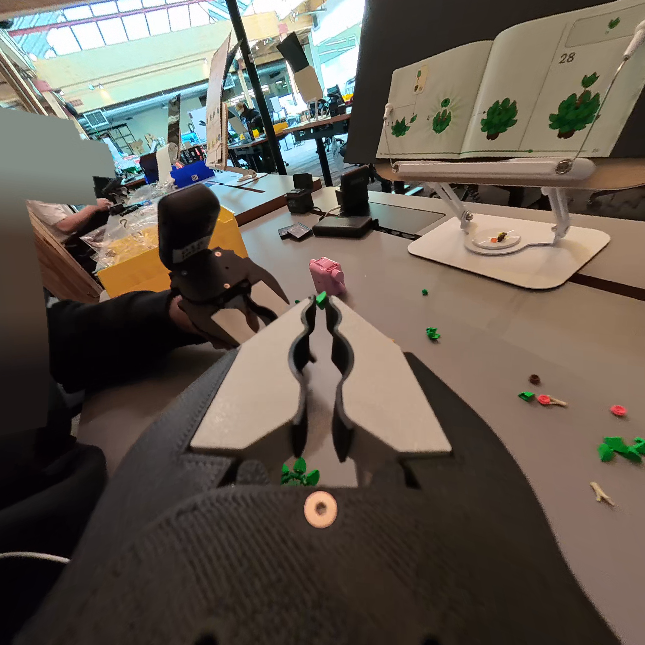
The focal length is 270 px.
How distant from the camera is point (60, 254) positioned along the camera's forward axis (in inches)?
60.38

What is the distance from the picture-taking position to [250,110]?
4.275m

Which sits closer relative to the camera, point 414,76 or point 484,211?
point 414,76

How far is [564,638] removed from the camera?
3.7 cm

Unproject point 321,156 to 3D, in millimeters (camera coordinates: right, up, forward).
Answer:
(-14, 1910, 3112)

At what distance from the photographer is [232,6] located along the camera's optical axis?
4.025 feet

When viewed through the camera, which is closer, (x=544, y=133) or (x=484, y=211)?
(x=544, y=133)

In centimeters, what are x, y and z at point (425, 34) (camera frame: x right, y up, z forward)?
(12.2, 34.2, 32.2)

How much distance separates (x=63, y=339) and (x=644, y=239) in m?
0.753

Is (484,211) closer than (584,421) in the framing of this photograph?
No

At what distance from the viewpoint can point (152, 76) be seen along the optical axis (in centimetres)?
492.4

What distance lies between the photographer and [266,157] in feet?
13.925

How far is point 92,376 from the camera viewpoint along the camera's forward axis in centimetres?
37.2

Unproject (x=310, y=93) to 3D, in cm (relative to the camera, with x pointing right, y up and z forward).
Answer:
(-10.3, 204.3, 241.1)

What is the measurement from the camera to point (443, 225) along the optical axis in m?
0.499

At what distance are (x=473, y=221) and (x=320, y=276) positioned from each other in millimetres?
304

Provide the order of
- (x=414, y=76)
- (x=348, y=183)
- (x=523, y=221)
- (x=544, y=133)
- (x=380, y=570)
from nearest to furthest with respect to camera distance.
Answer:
(x=380, y=570), (x=544, y=133), (x=414, y=76), (x=523, y=221), (x=348, y=183)

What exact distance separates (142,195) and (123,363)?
1.724 meters

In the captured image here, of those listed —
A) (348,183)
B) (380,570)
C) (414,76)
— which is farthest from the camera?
(348,183)

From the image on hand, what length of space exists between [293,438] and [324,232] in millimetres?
586

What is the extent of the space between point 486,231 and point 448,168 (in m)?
0.170

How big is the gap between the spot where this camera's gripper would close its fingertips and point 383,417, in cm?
9.2

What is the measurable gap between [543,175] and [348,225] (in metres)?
0.363

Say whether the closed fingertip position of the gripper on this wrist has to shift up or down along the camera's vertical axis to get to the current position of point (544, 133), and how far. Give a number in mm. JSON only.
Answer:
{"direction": "up", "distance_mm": 159}

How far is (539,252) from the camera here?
37.2 centimetres

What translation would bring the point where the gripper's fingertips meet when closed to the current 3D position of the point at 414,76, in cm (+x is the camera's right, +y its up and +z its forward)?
(11.6, 29.6, 18.9)

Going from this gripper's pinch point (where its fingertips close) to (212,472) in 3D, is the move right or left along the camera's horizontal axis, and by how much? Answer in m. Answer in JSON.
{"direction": "left", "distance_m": 0.024}
